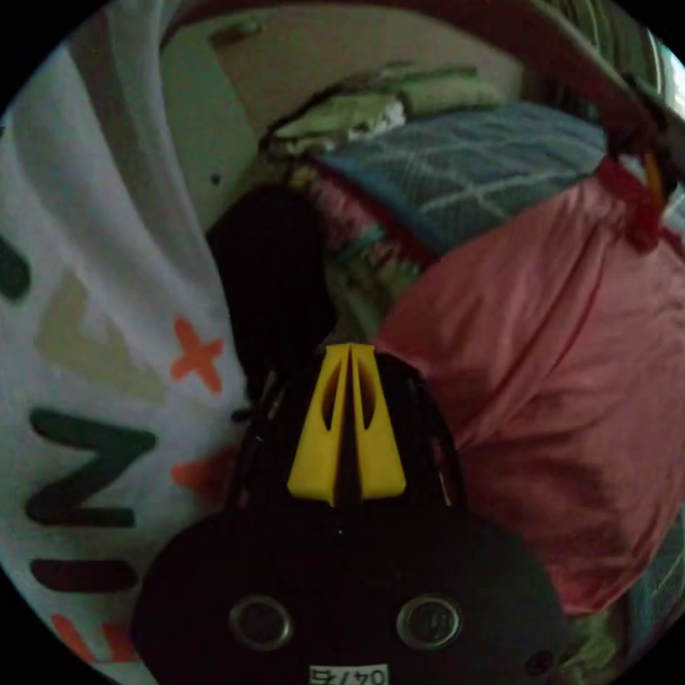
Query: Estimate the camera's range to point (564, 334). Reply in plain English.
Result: From the lens, point (564, 334) is about 146 millimeters away.
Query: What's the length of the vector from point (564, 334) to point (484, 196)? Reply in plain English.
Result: Between point (564, 334) and point (484, 196), the distance is 216 millimeters.
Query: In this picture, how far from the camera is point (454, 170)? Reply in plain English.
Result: Relative to the camera, point (454, 170) sits at a depth of 296 millimeters.
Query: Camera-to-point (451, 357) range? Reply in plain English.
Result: Point (451, 357) sits 174 millimeters from the camera.
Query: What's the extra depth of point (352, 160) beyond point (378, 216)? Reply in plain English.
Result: Compared with point (378, 216), point (352, 160) is farther from the lens by 100 millimeters.
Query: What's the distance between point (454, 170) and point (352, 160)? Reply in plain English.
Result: Point (454, 170) and point (352, 160) are 190 millimeters apart.
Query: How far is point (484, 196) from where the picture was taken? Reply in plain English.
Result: The camera sees point (484, 196) at a depth of 249 millimeters.
